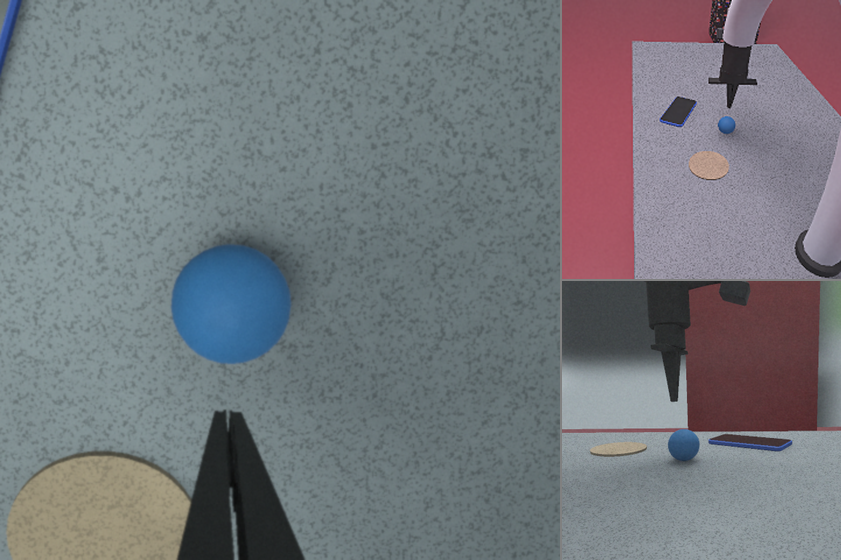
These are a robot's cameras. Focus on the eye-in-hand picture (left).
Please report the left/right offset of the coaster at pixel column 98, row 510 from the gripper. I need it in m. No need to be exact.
Just about 0.06 m to the left.
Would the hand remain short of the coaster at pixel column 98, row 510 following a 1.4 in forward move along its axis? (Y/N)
Y
